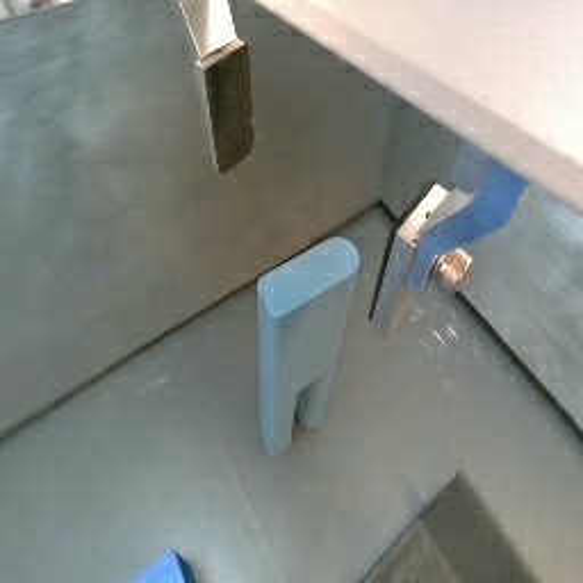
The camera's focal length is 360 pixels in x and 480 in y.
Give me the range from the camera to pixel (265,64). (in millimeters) 330
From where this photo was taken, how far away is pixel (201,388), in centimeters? 30.3
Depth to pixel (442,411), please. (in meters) 0.301
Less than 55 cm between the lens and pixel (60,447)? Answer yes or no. Yes
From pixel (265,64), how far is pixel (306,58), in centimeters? 4.5
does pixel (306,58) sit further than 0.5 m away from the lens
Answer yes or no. No
